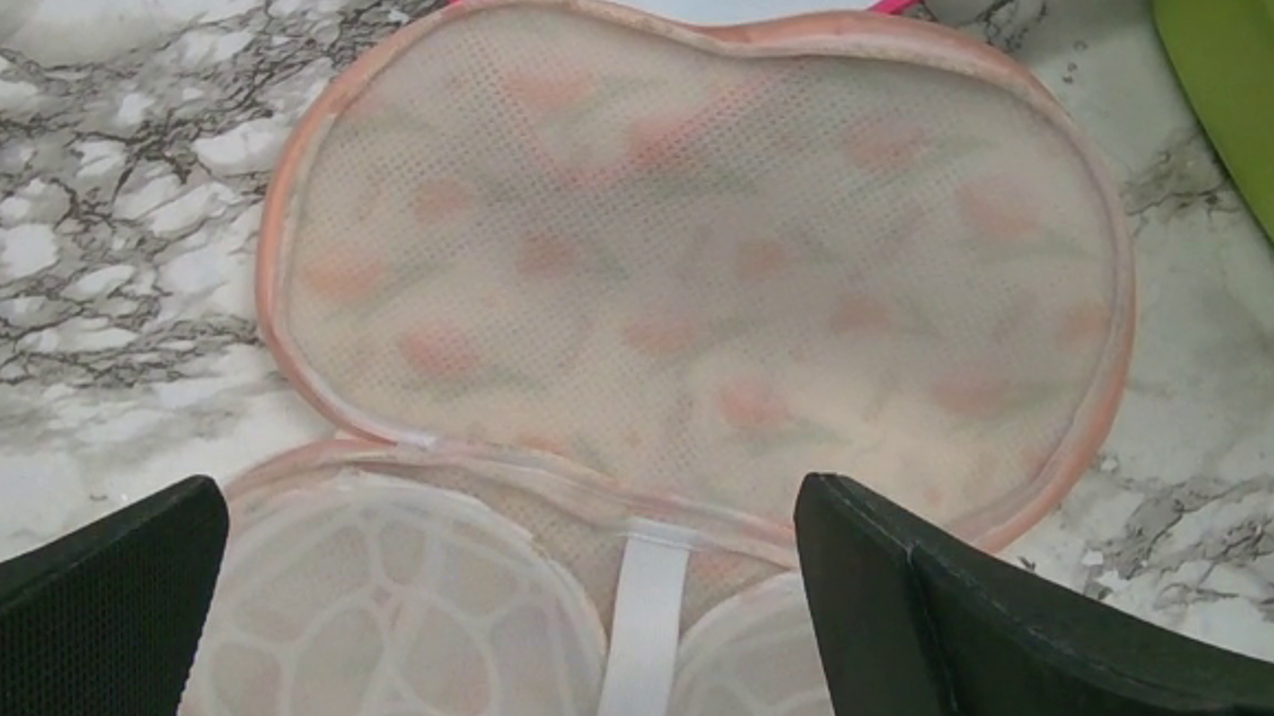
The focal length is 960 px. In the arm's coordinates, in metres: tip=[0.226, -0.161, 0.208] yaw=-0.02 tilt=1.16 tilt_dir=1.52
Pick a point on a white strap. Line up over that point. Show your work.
White strap: pixel (646, 607)
Spot straight below the gripper: (495, 582)
Offset right in the image ≈ 0.051 m
Offset up in the image ≈ -0.009 m
Image right, in the arm's axes = (cos(yaw), sin(yaw)) = (cos(-0.02), sin(-0.02)) = (1.000, -0.020)
Image up, in the arm's axes = (-sin(yaw), cos(yaw)) = (0.020, 1.000)
Move = offset right * image right + offset up * image up = 0.051 * (1.000, -0.020) + (-0.009) * (0.020, 1.000) = (0.051, -0.010) m
Target = tip + move = (0.226, -0.161) + (0.051, -0.010) = (0.277, -0.171) m
Length of the move = sqrt(0.051^2 + (-0.010)^2) = 0.052 m
Lined up before the move (within 0.02 m)? 0.052 >= 0.02, so no
